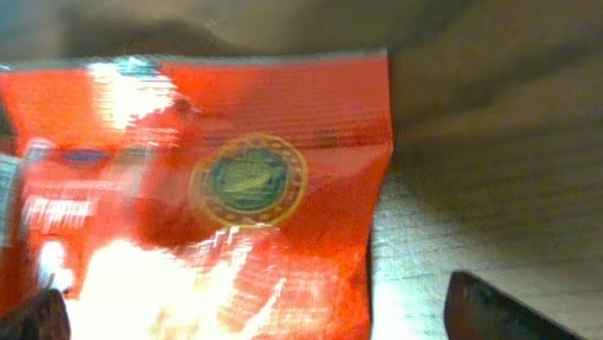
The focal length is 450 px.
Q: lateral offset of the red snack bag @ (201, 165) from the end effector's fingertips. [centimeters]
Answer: Probably 1.2 cm left.
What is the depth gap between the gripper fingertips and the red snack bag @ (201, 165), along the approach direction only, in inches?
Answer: Close to 1.4 in.
